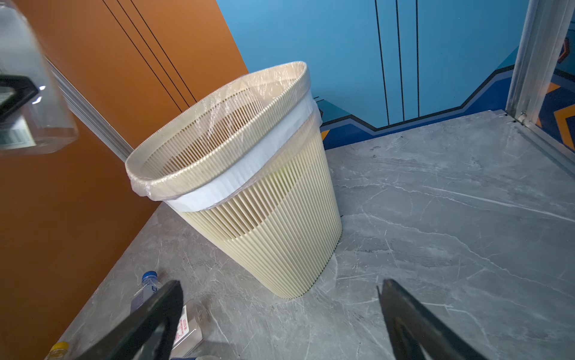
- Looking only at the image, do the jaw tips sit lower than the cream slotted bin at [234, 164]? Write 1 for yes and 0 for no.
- 1.
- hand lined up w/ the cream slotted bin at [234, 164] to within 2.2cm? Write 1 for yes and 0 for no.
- 0
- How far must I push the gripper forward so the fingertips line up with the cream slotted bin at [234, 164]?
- 4.3in.
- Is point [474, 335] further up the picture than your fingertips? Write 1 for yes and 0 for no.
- 0.
